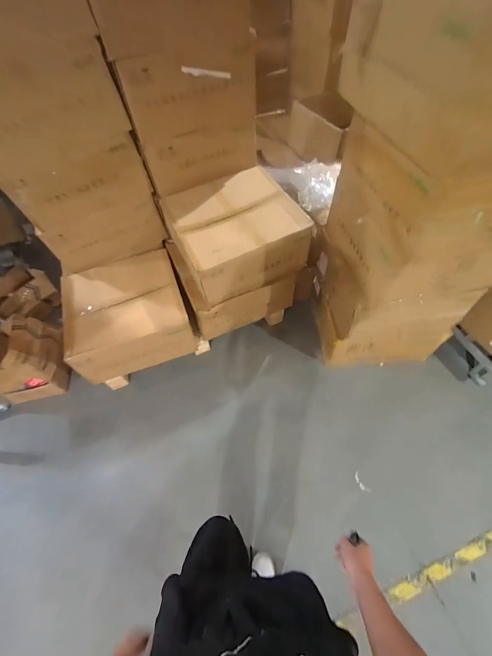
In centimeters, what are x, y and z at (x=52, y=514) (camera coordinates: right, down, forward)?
(-94.3, 90.6, 142.8)

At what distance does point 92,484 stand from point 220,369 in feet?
2.842

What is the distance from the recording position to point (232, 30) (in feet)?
3.547

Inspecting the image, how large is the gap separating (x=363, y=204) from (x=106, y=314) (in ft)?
3.834

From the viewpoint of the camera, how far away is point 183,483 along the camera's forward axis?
1.470 m

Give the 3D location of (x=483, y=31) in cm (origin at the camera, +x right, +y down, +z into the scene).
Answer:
(43.9, -54.9, 54.2)

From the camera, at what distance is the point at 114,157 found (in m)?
1.219

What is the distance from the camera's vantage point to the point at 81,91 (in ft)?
3.312

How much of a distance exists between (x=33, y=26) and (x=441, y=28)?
1087 millimetres

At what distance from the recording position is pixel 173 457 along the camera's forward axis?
153.4 cm

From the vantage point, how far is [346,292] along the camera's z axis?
4.319 feet

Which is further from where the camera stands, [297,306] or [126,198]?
[297,306]

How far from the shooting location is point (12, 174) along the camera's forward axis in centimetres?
111.1

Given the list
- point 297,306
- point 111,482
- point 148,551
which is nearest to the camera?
point 148,551

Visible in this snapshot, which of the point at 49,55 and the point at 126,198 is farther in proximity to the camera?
the point at 126,198

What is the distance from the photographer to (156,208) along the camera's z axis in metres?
1.463

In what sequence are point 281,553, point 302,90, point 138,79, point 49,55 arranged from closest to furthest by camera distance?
point 49,55
point 138,79
point 281,553
point 302,90

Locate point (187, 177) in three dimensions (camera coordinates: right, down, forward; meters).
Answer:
(-0.286, -0.734, 1.434)

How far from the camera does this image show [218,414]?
1.587 m

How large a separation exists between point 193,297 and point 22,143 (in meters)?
0.826

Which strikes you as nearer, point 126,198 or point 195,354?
point 126,198

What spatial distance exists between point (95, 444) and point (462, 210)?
5.996ft

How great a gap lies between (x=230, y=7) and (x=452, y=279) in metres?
1.276
